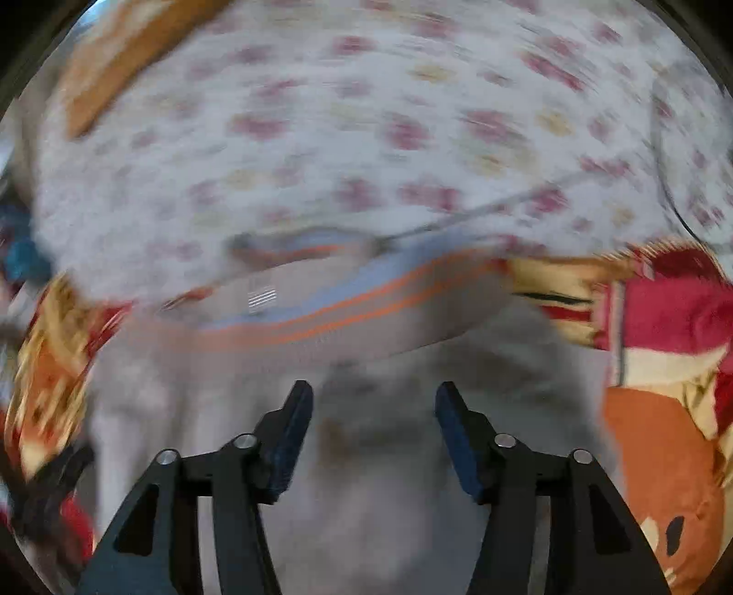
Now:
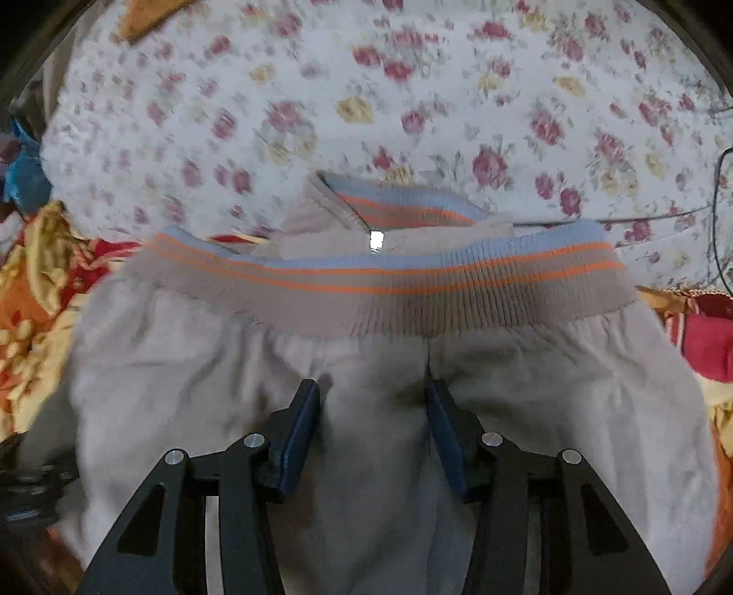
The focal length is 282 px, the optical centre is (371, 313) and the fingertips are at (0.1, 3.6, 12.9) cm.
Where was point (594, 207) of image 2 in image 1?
[481, 196]
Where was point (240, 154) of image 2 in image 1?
[181, 229]
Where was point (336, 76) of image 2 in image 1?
[234, 148]
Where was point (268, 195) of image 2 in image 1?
[209, 257]
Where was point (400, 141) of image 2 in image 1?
[289, 193]
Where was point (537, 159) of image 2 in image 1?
[407, 169]
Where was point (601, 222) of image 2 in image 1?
[495, 208]
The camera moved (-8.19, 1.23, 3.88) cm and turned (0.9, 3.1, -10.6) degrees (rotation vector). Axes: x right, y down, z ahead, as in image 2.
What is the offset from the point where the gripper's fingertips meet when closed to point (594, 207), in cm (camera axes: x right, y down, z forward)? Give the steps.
Match in image 1: (481, 196)
Lens distortion: too large to triangulate
Estimated depth ≈ 15.4 cm
Right of the camera ≈ 17.1 cm
Down from the camera ≈ -8.1 cm
Offset = (right, down, depth) − fingertips = (17.1, -8.1, 15.4) − (0.1, 3.6, 12.9) = (17.0, -11.7, 2.5) cm
Between the fingers? no
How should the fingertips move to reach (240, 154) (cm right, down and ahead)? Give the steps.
Match in image 1: (181, 229)
Lens distortion: too large to triangulate
Estimated depth ≈ 19.1 cm
Right of the camera ≈ -11.1 cm
Down from the camera ≈ -13.4 cm
Offset = (right, down, depth) − fingertips = (-11.1, -13.4, 19.1) − (0.1, 3.6, 12.9) = (-11.2, -17.0, 6.2) cm
Between the fingers? no
